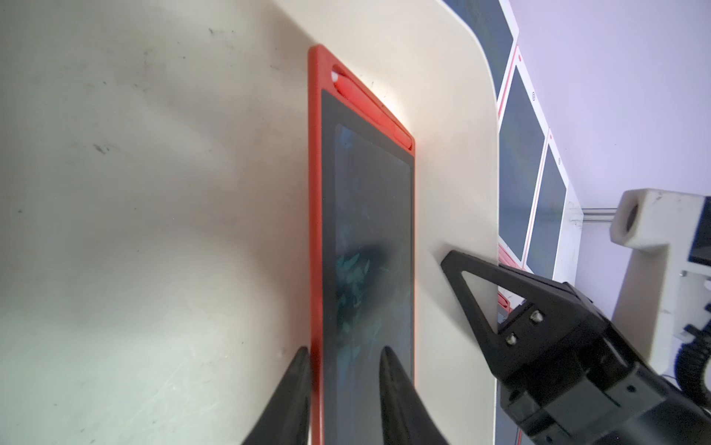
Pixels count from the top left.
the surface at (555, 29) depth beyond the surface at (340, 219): 269mm.
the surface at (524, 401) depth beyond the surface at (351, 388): 28mm.
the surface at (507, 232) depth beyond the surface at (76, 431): 273mm.
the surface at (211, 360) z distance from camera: 132mm.
